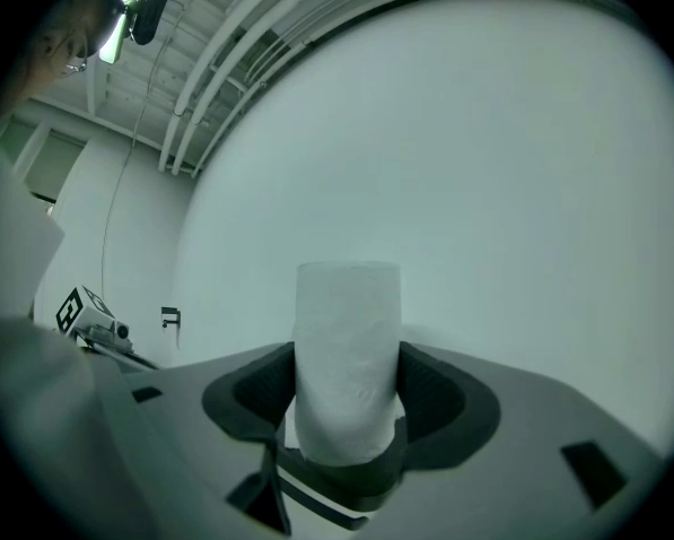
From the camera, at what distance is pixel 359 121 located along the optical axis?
21.7cm

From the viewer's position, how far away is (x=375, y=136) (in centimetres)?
19.4

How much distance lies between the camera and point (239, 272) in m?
0.340

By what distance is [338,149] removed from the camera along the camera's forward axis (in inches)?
9.09

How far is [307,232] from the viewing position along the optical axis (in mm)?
235

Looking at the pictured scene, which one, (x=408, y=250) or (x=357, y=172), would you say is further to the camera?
(x=357, y=172)

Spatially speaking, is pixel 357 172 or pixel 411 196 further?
pixel 357 172

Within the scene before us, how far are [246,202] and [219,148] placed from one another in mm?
1442

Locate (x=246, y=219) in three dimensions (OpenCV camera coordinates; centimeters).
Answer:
(-21.4, -11.7, 36.9)

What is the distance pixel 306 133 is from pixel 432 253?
352 mm

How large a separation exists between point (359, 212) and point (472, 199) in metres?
0.118

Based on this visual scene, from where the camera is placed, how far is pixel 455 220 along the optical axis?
128mm

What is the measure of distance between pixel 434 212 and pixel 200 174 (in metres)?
2.501

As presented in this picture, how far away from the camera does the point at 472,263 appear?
11.6 centimetres

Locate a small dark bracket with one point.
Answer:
(171, 315)

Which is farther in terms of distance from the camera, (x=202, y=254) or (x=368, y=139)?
(x=202, y=254)

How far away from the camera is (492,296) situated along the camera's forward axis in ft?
0.340

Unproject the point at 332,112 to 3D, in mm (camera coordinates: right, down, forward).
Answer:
(-13, -314, 265)
